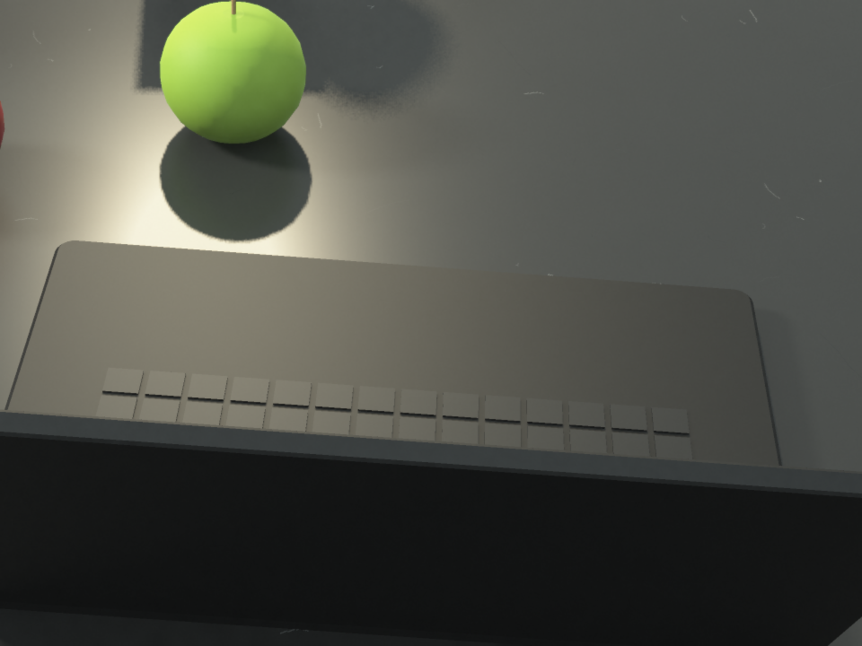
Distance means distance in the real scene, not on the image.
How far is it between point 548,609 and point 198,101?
39.1cm

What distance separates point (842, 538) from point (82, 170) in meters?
0.525

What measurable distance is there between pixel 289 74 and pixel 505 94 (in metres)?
0.150

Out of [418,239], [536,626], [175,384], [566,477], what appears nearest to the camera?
[566,477]

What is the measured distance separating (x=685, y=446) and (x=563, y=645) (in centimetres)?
12.7

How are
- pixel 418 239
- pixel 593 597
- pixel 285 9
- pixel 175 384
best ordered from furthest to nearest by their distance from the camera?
pixel 285 9, pixel 418 239, pixel 175 384, pixel 593 597

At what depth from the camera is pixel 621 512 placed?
0.557m

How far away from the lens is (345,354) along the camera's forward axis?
84.3 cm

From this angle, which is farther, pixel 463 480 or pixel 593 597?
pixel 593 597

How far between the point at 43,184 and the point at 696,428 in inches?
14.49

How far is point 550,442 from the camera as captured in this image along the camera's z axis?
80.5 cm

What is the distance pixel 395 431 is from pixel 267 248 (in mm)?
161

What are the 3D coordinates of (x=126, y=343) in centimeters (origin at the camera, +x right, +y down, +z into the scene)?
(-14.0, 0.9, 83.8)

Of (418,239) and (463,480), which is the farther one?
(418,239)

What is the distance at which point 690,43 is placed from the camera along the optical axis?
3.659 feet

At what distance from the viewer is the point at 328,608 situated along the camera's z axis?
697 mm

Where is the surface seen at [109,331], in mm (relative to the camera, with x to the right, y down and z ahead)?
(-149, 4, 844)

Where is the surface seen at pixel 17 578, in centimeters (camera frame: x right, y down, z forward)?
(-15.5, 9.6, 68.1)

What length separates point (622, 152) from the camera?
3.331 ft

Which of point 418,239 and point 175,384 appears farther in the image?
point 418,239

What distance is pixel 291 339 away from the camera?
84.9 cm

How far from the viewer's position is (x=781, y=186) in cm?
100.0

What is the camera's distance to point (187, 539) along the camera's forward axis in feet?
2.022
